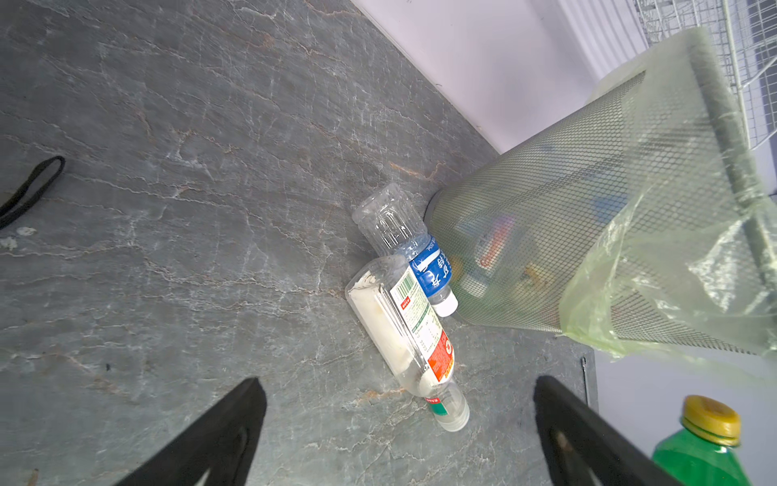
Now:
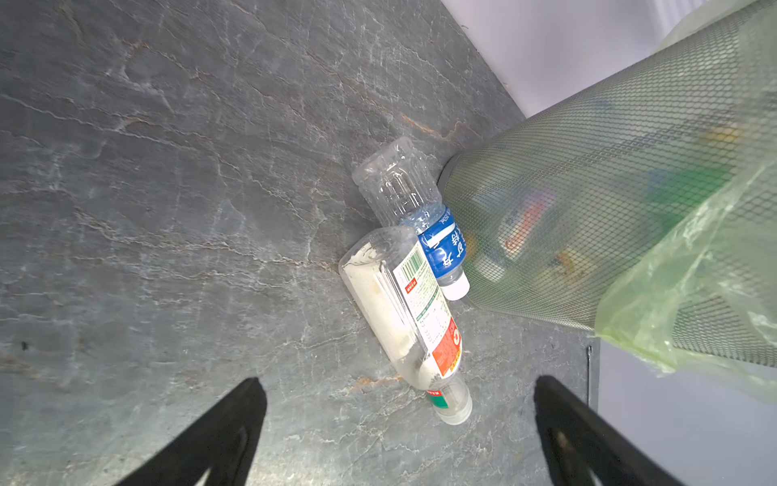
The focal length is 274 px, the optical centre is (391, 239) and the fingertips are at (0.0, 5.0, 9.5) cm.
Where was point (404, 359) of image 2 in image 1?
[406, 372]
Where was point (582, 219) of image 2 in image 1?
[538, 239]
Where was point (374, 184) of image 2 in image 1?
[370, 222]
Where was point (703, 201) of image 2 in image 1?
[612, 220]
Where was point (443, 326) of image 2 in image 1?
[435, 337]
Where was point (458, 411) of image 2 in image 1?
[456, 417]
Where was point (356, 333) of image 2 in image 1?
[362, 351]
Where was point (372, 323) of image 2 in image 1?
[375, 339]
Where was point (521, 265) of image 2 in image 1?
[497, 280]
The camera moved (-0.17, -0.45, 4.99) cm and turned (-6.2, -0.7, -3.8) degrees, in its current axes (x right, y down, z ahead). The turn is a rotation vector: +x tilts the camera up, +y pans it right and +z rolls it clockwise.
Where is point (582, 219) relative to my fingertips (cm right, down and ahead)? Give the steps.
Match in image 1: (538, 239)
Lens distortion: small
Corrected for the turn = (538, 239) rotated by (6.2, 0.7, 3.8) degrees = (544, 219)
Disparity in x = 544 − 582 = -38 px
Pixels from centre = 544 − 391 = 153 px
Depth = (focal length × move right − pixels from centre × move ahead) / disparity = (274 × (-0.17) − 153 × 4.99) / (-38) = (-46.58 − 763.47) / (-38) = -810.05 / (-38) = 21.3 cm
Right of the camera = (x − centre x) × depth / focal length = (582 − 391) × 21.3 / 274 = 14.8 cm
Down from the camera = (y − centre y) × depth / focal length = (219 − 239) × 21.3 / 274 = -1.6 cm
From the fingertips = (right, down, depth) − fingertips = (14.8, -1.6, 21.3) − (0.0, 5.0, 9.5) = (14.8, -6.6, 11.8) cm
Between the fingers? no
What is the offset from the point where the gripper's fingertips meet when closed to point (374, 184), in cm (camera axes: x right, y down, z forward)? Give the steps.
Match in image 1: (370, 222)
Lens distortion: small
Corrected for the turn = (370, 222) rotated by (6.2, 0.7, 3.8) degrees = (375, 191)
Disparity in y = 191 − 184 = 7 px, too small to triangulate
Estimated depth ≈ 23.1 cm
Right of the camera ≈ -1.5 cm
Down from the camera ≈ -4.4 cm
From the fingertips = (right, down, depth) − fingertips = (-1.5, -4.4, 23.1) − (0.0, 5.0, 9.5) = (-1.5, -9.4, 13.6) cm
Between the fingers? no
